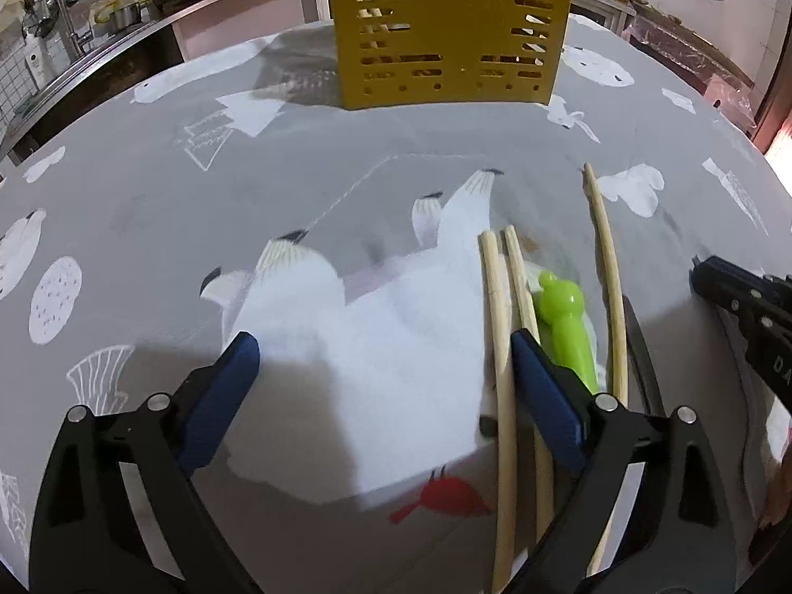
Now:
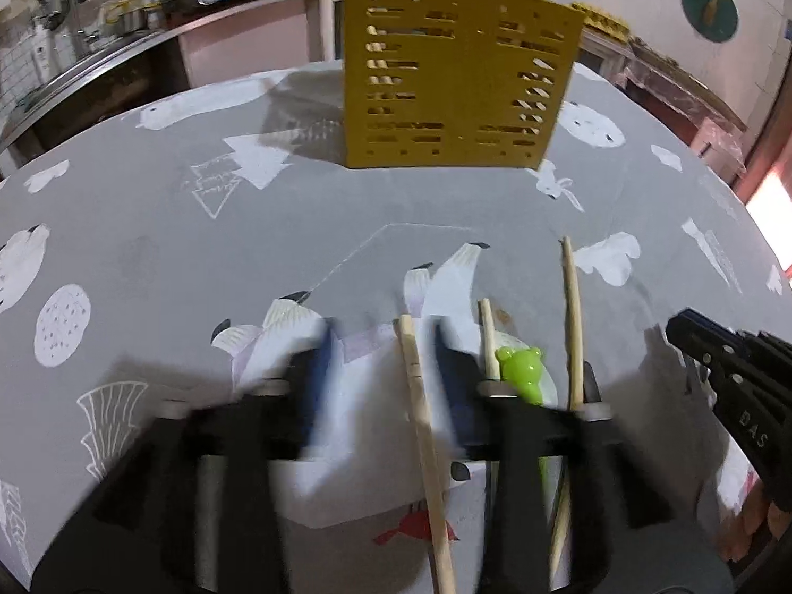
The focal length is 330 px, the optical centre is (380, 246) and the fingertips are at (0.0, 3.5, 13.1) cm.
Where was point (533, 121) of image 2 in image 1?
[536, 50]
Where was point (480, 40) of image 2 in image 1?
out of view
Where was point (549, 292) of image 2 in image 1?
[576, 219]
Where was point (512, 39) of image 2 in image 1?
out of view
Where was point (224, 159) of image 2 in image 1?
[217, 115]
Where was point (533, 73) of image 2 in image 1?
out of view
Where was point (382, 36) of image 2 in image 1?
out of view
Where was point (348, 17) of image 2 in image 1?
out of view
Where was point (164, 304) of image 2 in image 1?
[153, 260]
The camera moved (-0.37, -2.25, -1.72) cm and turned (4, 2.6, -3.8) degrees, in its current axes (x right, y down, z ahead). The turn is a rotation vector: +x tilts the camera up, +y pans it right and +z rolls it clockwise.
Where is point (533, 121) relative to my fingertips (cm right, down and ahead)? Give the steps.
Match in image 1: (536, 50)
Lens distortion: too large to triangulate
Depth by eye ≈ 20.3 cm
Right of the camera ≈ 10.8 cm
Down from the camera ≈ -8.9 cm
From the fingertips = (right, down, depth) − fingertips = (10.8, -8.9, 20.3) − (0.0, 3.5, 13.1) = (10.8, -12.4, 7.2) cm
Between the fingers? no
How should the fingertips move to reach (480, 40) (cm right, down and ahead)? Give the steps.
Match in image 1: out of view, so can't triangulate
Depth by eye ≈ 15.8 cm
Right of the camera ≈ 5.8 cm
Down from the camera ≈ -12.0 cm
From the fingertips = (right, down, depth) − fingertips = (5.8, -12.0, 15.8) − (0.0, 3.5, 13.1) = (5.8, -15.5, 2.7) cm
Between the fingers? no
